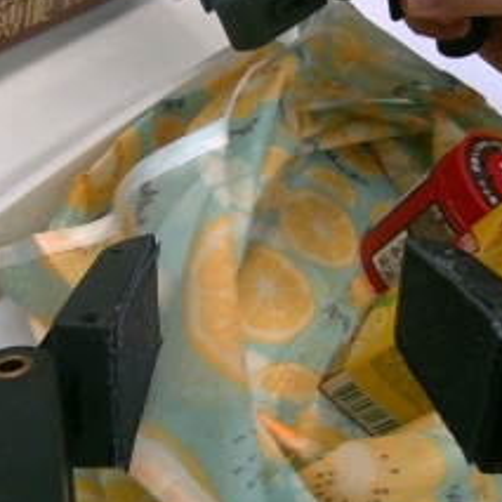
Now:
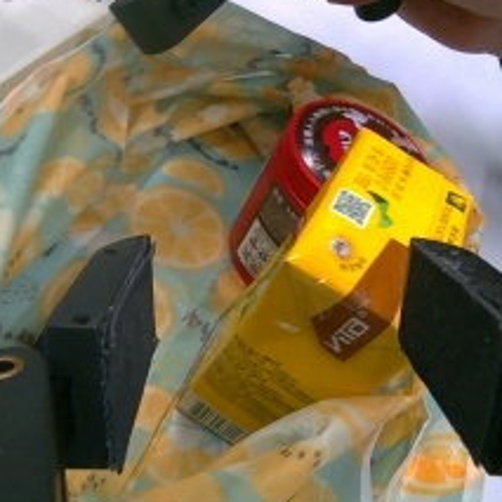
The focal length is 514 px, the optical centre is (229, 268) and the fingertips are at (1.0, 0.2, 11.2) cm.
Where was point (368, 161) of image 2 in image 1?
out of view
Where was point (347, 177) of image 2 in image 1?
out of view
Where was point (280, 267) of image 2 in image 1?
out of view
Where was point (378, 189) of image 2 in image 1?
out of view
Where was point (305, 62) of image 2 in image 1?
[446, 97]
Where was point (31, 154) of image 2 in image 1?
[264, 135]
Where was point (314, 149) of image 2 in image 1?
[481, 175]
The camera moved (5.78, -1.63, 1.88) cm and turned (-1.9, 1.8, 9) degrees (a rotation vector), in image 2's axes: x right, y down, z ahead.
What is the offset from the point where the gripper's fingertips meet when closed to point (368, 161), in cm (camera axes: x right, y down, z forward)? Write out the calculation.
Same point in image 1: out of view, so can't triangulate
Depth ≈ 14.5 cm
Right of the camera = (x - centre x) * depth / focal length = (368 - 229) * 14.5 / 514 = 3.9 cm
Down from the camera = (y - centre y) * depth / focal length = (161 - 268) * 14.5 / 514 = -3.0 cm
Offset = (right, down, depth) - fingertips = (3.9, -3.0, 14.5) - (1.0, 0.2, 11.2) = (2.9, -3.2, 3.3) cm
Between the fingers? no
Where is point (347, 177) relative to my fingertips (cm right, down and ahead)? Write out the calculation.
Same point in image 1: out of view, so can't triangulate
Depth ≈ 13.9 cm
Right of the camera = (x - centre x) * depth / focal length = (347 - 229) * 13.9 / 514 = 3.2 cm
Down from the camera = (y - centre y) * depth / focal length = (177 - 268) * 13.9 / 514 = -2.5 cm
Offset = (right, down, depth) - fingertips = (3.2, -2.5, 13.9) - (1.0, 0.2, 11.2) = (2.2, -2.7, 2.7) cm
Between the fingers? no
